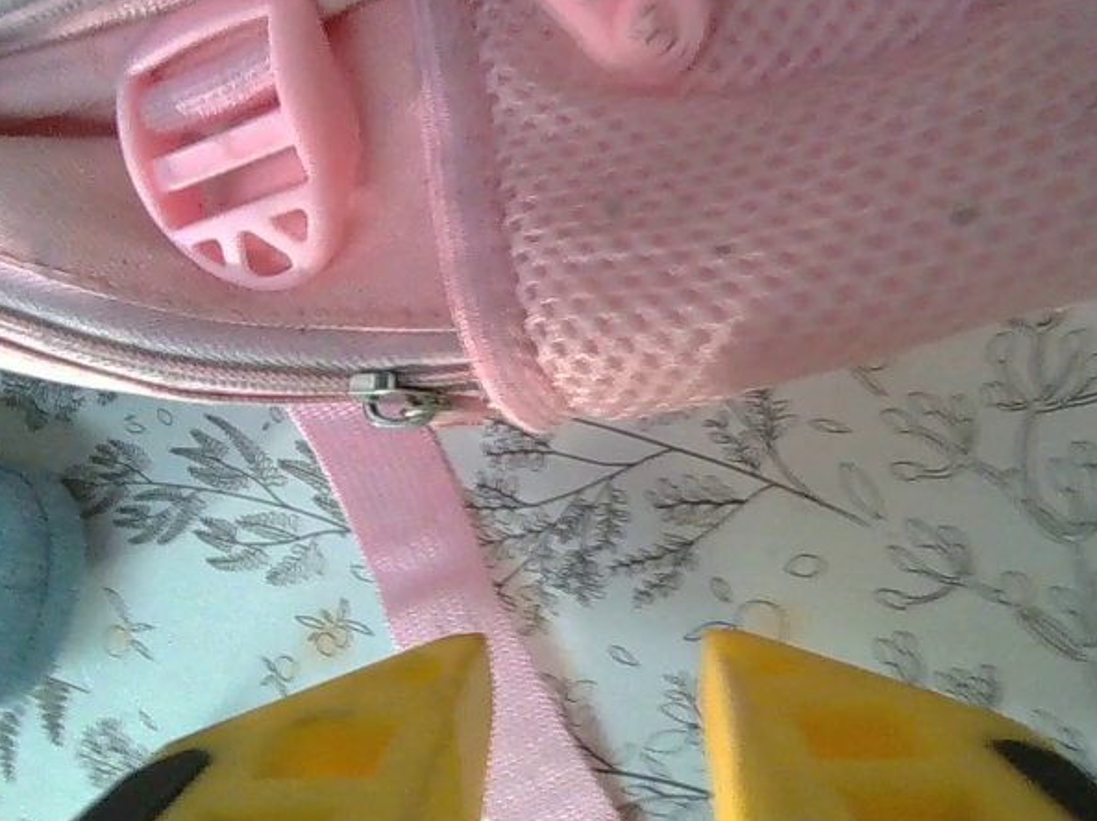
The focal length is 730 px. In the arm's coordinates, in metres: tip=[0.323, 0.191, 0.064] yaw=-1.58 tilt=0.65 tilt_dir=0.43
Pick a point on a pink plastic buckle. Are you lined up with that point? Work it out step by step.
Pink plastic buckle: pixel (230, 130)
Going straight down, the gripper lands at: (675, 612)
Gap right in the image ≈ -0.045 m
Gap up in the image ≈ 0.074 m
Image right, in the arm's axes = (cos(yaw), sin(yaw)) = (cos(-1.58), sin(-1.58)) = (-0.009, -1.000)
Image up, in the arm's axes = (-sin(yaw), cos(yaw)) = (1.000, -0.009)
Move = gap right · image right + gap up · image up = -0.045 · (-0.009, -1.000) + 0.074 · (1.000, -0.009) = (0.074, 0.044) m
Goal = tip + move = (0.323, 0.191) + (0.074, 0.044) = (0.397, 0.235) m
Distance to move = √(0.074² + 0.044²) = 0.086 m
Lined up (within 0.02 m)? 0.086 ≥ 0.02, so no
